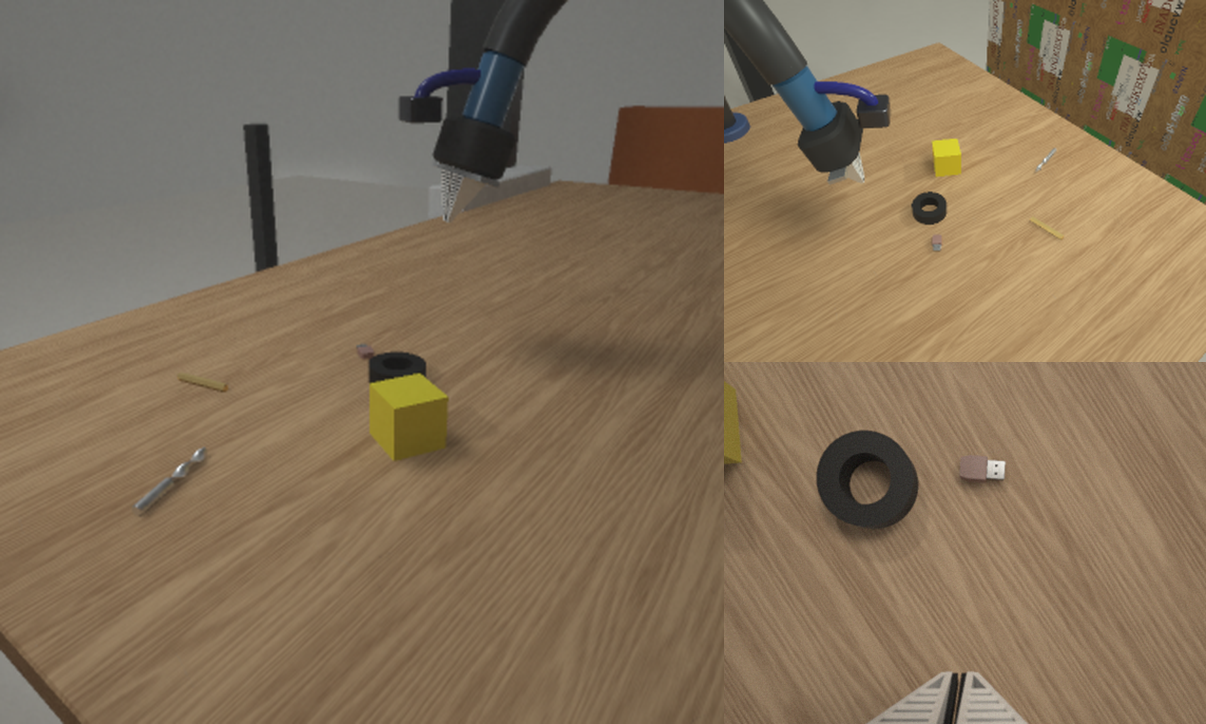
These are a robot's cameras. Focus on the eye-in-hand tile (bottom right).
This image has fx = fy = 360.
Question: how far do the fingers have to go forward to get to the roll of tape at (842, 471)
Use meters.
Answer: Approximately 0.15 m.

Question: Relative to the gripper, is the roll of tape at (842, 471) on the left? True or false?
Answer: True.

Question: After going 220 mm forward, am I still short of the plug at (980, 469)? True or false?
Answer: False.

